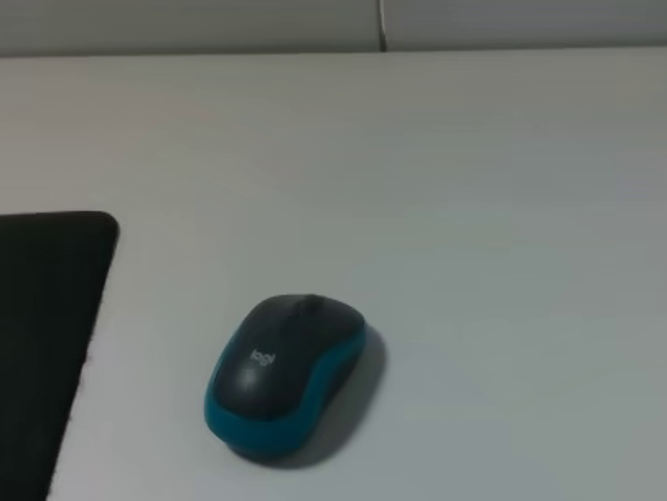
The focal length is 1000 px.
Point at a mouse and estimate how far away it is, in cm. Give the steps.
Location: (293, 350)
Edges: (230, 338), (329, 402)
Span in the image = √((329 - 230)² + (402 - 338)²) = 118 px
Real span ≈ 5.5 cm
Depth = focal length · real span / span in the image = 1000 · 5.5 / 118 = 46.6 cm
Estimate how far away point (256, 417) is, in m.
0.446
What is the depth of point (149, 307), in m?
0.538
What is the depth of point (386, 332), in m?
0.520
